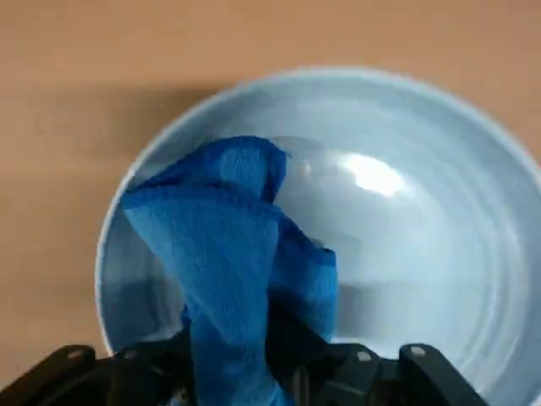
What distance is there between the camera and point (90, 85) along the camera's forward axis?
0.15 metres

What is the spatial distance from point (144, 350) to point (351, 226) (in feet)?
0.32

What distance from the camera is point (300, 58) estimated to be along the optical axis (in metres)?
0.14

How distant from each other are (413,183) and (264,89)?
0.246ft

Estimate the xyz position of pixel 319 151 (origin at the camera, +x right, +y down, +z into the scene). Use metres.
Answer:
(0.020, -0.024, 0.142)

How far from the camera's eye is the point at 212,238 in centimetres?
10.7

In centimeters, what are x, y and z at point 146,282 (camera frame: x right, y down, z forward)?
(-6.1, 3.7, 15.7)

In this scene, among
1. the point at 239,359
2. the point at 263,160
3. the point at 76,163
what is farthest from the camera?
the point at 76,163

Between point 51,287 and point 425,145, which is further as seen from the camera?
point 51,287

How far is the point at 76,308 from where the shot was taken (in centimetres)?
17.5

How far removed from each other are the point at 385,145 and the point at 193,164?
7.8 cm

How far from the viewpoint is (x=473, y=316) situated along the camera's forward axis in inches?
5.90

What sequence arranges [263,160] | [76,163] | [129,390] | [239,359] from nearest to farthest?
1. [129,390]
2. [239,359]
3. [263,160]
4. [76,163]

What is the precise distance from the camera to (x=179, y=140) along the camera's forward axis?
0.13 metres

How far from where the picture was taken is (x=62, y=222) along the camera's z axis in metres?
0.16

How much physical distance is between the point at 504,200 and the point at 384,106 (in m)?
0.06

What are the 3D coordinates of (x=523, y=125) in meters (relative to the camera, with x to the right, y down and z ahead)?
(0.105, -0.034, 0.136)

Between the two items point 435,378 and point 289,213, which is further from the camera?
point 289,213

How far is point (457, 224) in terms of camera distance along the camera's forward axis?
14.2 cm

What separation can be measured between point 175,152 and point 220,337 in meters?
0.07

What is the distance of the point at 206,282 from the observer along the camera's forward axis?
0.350 ft

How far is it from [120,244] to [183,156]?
50mm
